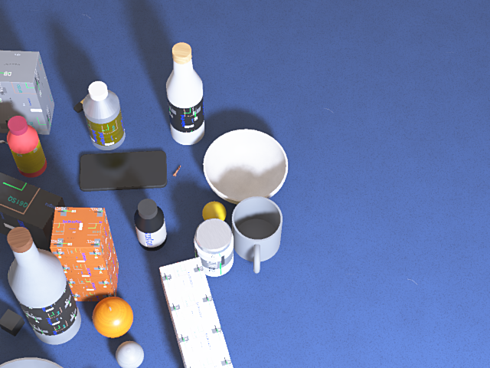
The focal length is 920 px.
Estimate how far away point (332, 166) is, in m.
1.602
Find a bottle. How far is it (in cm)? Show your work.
Location: (103, 117)
Edge pixels: (86, 120), (120, 111)
Size in pixels = √((120 − 86)² + (120 − 111)²) = 35 px
Physical size ≈ 5.9 cm
Distance from the camera = focal length × physical size / size in pixels = 920 × 5.9 / 35 = 155.1 cm
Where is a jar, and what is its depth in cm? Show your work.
Location: (214, 247)
Edge pixels: (194, 247), (233, 247)
Size in pixels = 233 − 194 = 39 px
Physical size ≈ 6.0 cm
Distance from the camera = focal length × physical size / size in pixels = 920 × 6.0 / 39 = 141.5 cm
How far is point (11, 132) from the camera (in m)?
1.484
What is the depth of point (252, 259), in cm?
150.3
